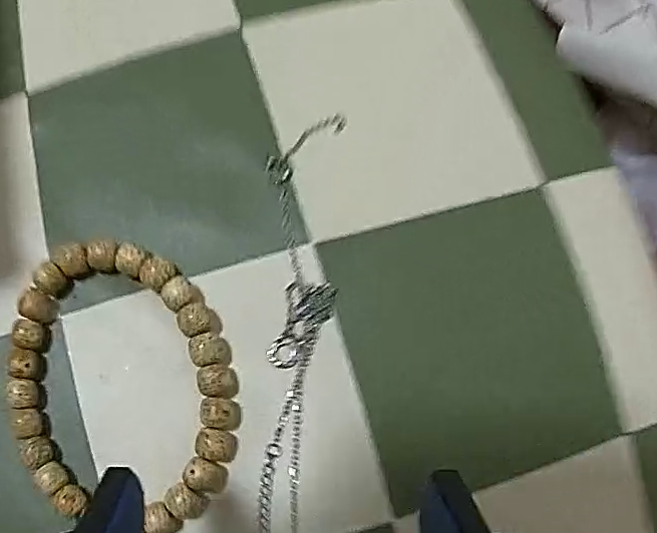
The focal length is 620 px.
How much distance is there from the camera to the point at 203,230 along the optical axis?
177 millimetres

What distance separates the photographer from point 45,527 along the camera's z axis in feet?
0.497

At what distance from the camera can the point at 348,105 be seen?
190 mm

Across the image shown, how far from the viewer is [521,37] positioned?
202mm

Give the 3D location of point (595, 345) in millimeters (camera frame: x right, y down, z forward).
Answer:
(81, 22, 174)

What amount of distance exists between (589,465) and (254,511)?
0.322 ft

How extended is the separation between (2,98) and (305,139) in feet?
0.347

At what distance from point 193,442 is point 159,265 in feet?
0.162

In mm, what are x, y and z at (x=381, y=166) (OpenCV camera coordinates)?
(16, -30, 185)

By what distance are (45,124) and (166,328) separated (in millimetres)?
81

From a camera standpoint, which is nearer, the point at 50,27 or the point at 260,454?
the point at 260,454

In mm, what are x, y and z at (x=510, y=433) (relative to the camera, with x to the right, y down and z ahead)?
(52, 46, 166)

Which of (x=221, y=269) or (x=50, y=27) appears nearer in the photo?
(x=221, y=269)

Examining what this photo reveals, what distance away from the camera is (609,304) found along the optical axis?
6.98 inches

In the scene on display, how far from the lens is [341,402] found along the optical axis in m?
0.166

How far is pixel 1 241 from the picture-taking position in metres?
0.173

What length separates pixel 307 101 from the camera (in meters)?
0.189

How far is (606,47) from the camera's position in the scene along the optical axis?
0.496 metres

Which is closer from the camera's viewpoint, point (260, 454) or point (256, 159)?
point (260, 454)

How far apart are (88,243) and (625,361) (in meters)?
0.164

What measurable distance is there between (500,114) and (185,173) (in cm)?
10.1
